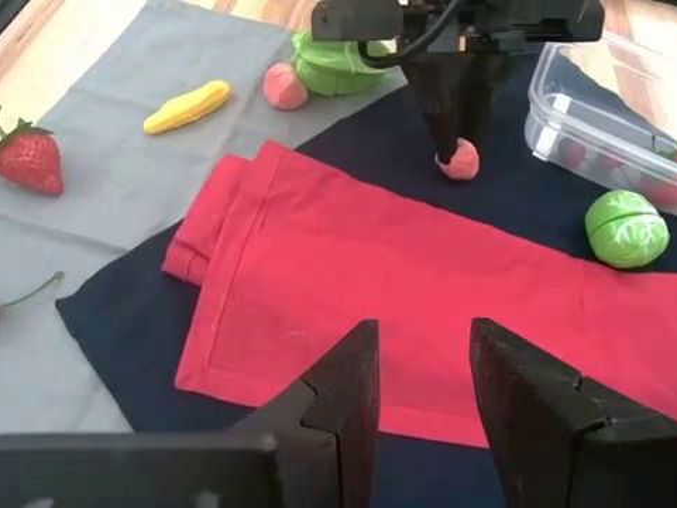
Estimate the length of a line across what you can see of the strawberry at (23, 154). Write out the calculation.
Physical size ≈ 3.4 cm
Edges: (9, 182), (38, 127)
Apparent size = √((38 - 9)² + (182 - 127)²) = 62 px
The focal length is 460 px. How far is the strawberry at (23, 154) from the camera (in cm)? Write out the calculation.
Distance = focal length × physical size / apparent size = 460 × 3.4 / 62 = 25.2 cm
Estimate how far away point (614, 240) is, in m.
0.288
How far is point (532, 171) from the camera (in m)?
0.339
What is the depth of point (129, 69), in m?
0.319
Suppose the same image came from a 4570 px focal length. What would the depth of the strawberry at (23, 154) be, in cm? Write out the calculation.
Distance = focal length × physical size / apparent size = 4570 × 3.4 / 62 = 250.6 cm
